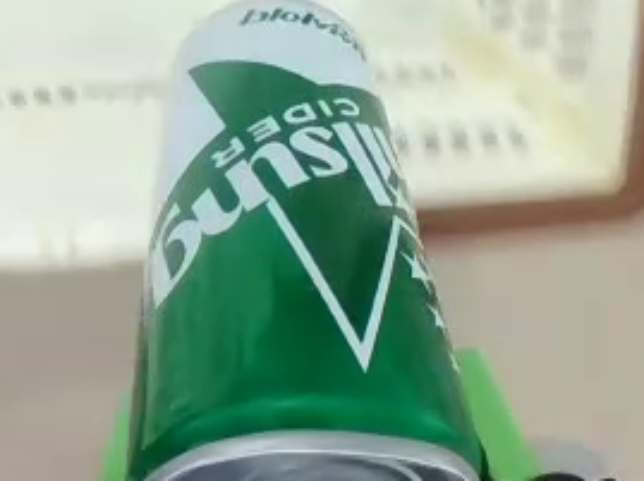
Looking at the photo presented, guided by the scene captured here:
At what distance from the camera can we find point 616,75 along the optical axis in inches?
10.31

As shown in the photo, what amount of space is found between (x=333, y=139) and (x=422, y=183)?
14.0 cm

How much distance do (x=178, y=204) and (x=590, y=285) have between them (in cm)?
44.8

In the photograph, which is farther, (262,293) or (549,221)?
(549,221)

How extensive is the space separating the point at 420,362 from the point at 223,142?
0.053m

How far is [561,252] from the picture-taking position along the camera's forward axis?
0.524 metres

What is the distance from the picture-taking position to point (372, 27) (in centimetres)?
43.1

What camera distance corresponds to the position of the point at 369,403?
0.100m

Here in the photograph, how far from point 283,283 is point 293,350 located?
0.012 metres

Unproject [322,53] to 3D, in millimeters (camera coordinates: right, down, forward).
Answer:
(0, -36, 166)

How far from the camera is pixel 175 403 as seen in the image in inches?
4.13

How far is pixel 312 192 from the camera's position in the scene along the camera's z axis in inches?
5.09

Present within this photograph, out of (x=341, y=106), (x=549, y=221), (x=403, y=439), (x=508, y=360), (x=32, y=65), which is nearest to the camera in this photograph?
(x=403, y=439)

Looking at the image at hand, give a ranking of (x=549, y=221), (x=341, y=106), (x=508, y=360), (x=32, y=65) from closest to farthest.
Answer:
(x=341, y=106) → (x=549, y=221) → (x=32, y=65) → (x=508, y=360)

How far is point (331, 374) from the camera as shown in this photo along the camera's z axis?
0.103 metres

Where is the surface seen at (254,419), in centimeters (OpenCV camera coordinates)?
(-0.8, 2.1, 9.8)

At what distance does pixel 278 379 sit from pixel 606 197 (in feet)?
0.624

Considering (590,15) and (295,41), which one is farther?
(590,15)

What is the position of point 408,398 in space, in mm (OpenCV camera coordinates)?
(10, 19, 103)

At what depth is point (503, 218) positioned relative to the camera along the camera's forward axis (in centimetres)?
25.9

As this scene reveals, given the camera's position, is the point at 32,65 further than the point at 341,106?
Yes

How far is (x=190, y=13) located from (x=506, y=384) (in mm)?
316

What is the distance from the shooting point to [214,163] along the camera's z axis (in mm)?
138
